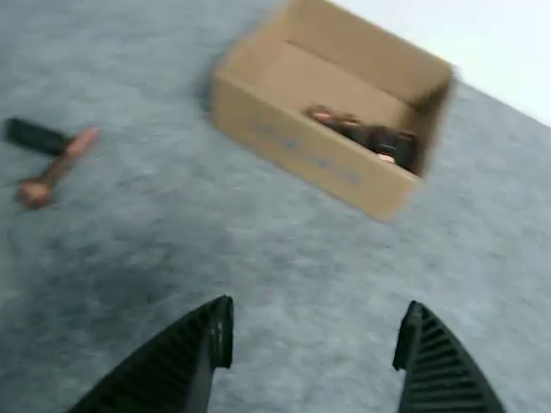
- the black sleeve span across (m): 0.017
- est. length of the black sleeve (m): 0.039
